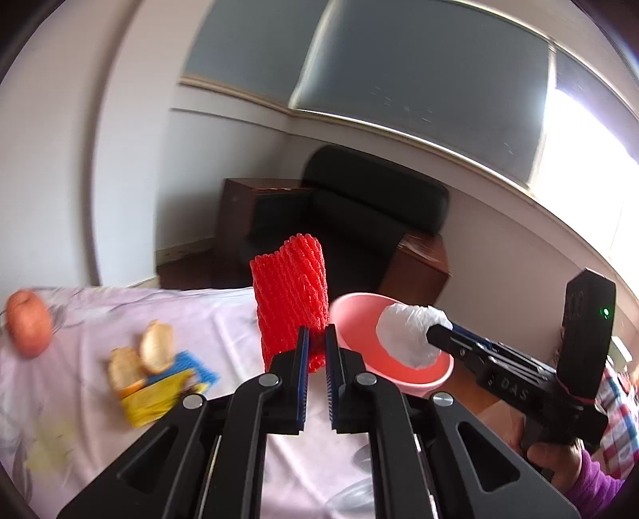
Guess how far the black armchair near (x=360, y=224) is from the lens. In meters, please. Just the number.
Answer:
1.169
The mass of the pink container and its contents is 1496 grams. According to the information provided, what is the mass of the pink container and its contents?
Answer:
1496 grams
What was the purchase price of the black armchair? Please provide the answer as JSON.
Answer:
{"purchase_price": null, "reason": "The price cannot be determined from the photo."}
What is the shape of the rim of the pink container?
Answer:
Round
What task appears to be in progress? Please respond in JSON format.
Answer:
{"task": "clearing items from the table and placing them into a container"}
